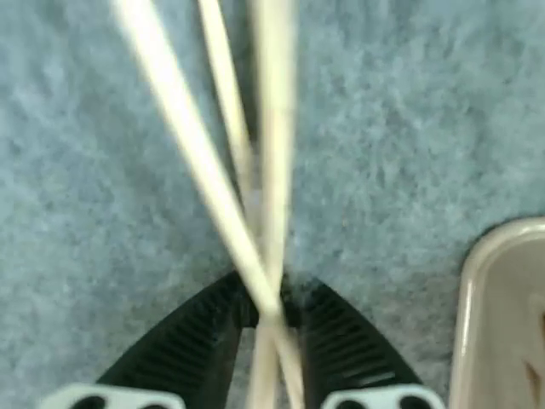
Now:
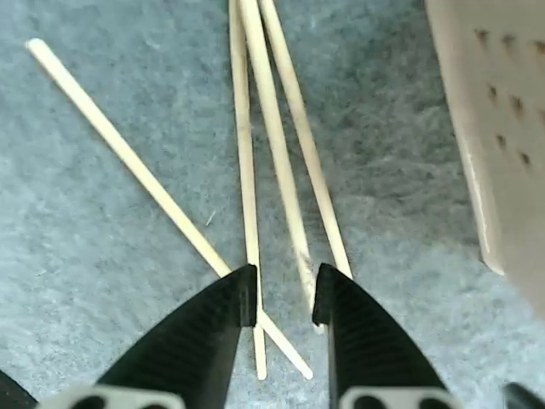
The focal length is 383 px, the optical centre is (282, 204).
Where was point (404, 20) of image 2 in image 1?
[439, 282]
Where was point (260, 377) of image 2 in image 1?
out of view
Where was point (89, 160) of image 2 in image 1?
[20, 310]
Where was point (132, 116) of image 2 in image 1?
[99, 281]
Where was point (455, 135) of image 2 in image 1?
[448, 394]
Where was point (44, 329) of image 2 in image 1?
out of view
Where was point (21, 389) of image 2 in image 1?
out of view
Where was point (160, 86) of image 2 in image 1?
[149, 262]
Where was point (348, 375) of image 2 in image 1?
on the gripper
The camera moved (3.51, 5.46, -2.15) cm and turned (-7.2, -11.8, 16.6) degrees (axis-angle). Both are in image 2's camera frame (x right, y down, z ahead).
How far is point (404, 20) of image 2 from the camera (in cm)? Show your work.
Match in image 1: (439, 282)
Lens distortion: small
Corrected for the turn = (439, 282) rotated by (7.2, 11.8, -16.6) degrees = (549, 175)
Parallax in y = 175 - 20 = 155 px
Pixels from centre = 175 - 204 = -29 px
Depth = (focal length * move down - pixels from centre * move ahead) / parallax = (383 * 5.46 - (-29) * (-2.15)) / 155 = (2091.18 - 62.35) / 155 = 2028.83 / 155 = 13.1 cm
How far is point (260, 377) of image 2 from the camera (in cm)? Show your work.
Match in image 1: out of view, so can't triangulate
Estimated depth: about 21.9 cm
